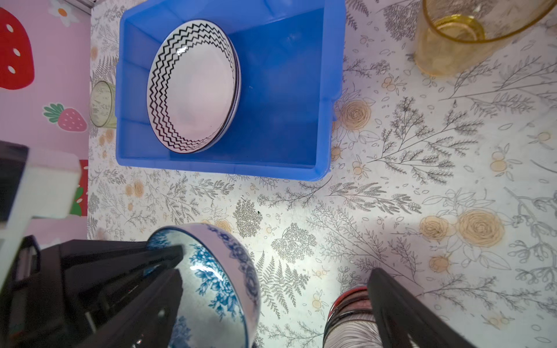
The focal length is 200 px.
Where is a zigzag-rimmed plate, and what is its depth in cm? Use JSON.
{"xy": [193, 87], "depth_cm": 36.6}
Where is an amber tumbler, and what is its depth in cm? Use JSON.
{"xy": [452, 45], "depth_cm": 15.8}
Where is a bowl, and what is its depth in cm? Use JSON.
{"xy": [217, 280], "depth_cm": 19.4}
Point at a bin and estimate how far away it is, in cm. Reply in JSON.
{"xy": [286, 105], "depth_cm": 30.5}
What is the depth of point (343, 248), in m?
0.275
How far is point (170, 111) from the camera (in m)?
0.379
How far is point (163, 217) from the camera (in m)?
0.436
